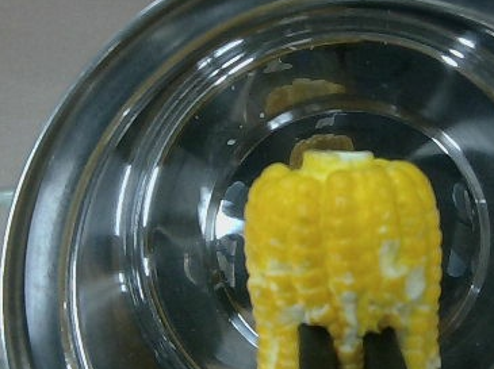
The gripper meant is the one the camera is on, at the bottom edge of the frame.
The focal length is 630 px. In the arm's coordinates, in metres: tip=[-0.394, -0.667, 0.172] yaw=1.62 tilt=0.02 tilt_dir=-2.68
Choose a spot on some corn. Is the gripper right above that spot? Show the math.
Corn: pixel (341, 230)
Going straight down, the gripper lands at: (344, 363)
Gap right in the picture ≈ -0.001 m
Gap up in the picture ≈ 0.038 m
Picture right, in the arm's axes = (cos(yaw), sin(yaw)) = (cos(1.62), sin(1.62)) = (-0.049, 0.999)
Picture up, in the arm's axes = (-sin(yaw), cos(yaw)) = (-0.999, -0.049)
Move = gap right × picture right + gap up × picture up = -0.001 × (-0.049, 0.999) + 0.038 × (-0.999, -0.049) = (-0.038, -0.003) m
Goal = tip + move = (-0.394, -0.667) + (-0.038, -0.003) = (-0.432, -0.670) m
Length of the move = √((-0.038)² + (-0.003)²) = 0.038 m
Lined up (within 0.02 m)? 0.038 ≥ 0.02, so no
